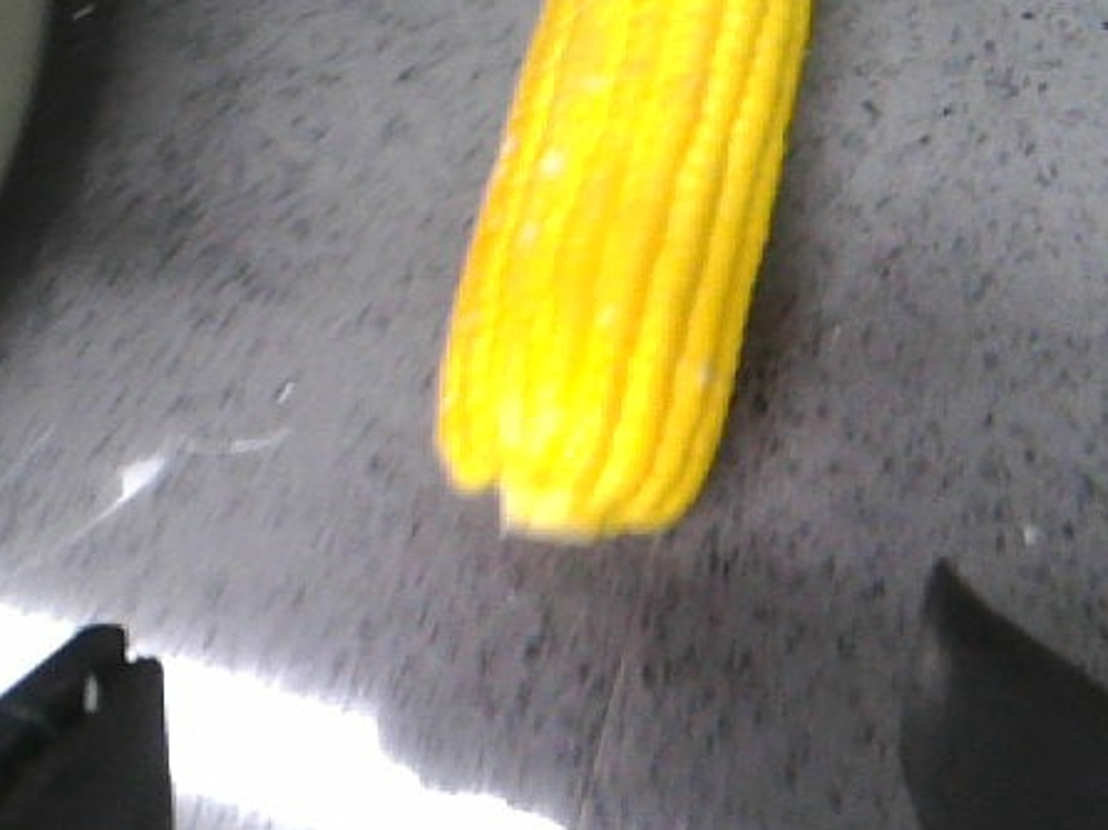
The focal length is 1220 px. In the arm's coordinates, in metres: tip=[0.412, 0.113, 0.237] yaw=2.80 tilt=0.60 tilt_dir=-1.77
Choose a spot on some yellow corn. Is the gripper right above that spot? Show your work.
Yellow corn: at (617, 249)
Going straight down, the gripper lands at: (601, 683)
Offset right in the picture ≈ 0.008 m
Offset up in the picture ≈ 0.070 m
Picture right, in the arm's axes = (cos(yaw), sin(yaw)) = (cos(2.80), sin(2.80)) = (-0.942, 0.335)
Picture up, in the arm's axes = (-sin(yaw), cos(yaw)) = (-0.335, -0.942)
Move = offset right × picture right + offset up × picture up = 0.008 × (-0.942, 0.335) + 0.070 × (-0.335, -0.942) = (-0.031, -0.063) m
Target = tip + move = (0.412, 0.113) + (-0.031, -0.063) = (0.381, 0.050) m
Distance to move = √((-0.031)² + (-0.063)²) = 0.070 m
Lined up (within 0.02 m)? 0.070 ≥ 0.02, so no
